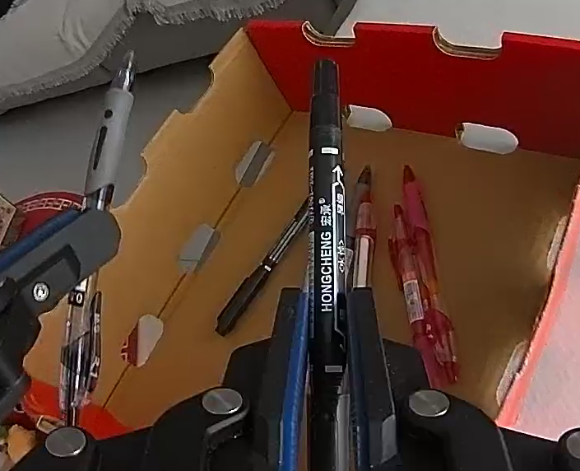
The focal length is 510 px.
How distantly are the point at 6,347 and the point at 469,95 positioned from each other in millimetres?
258

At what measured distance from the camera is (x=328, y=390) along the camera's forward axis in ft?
0.359

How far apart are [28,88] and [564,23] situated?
164.9 cm

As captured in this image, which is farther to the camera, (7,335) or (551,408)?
(551,408)

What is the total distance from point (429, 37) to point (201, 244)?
20.2cm

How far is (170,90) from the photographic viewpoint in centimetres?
138.3

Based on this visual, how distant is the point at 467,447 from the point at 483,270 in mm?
205

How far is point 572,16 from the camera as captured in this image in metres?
0.319

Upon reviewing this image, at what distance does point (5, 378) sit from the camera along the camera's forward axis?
100 millimetres

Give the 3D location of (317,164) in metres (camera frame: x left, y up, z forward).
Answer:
(-0.007, 0.018, 0.129)

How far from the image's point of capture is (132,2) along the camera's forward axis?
1097mm

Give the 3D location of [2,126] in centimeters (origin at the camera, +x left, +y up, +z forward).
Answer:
(127.3, 43.5, 193.1)

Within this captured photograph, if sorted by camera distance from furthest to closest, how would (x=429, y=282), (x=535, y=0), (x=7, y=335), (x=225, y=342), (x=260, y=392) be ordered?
(x=535, y=0) → (x=225, y=342) → (x=429, y=282) → (x=7, y=335) → (x=260, y=392)

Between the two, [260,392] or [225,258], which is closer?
[260,392]

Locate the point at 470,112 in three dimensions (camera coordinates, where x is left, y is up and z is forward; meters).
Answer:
(-0.106, 0.071, 0.279)

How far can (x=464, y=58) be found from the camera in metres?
0.246

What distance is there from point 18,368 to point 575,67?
0.252 metres

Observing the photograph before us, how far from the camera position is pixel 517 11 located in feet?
1.142

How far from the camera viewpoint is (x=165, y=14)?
109.5 cm

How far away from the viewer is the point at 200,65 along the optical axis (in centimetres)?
138.3

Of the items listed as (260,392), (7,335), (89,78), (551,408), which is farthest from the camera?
(89,78)

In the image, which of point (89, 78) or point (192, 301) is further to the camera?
point (89, 78)

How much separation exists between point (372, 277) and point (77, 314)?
0.563 feet
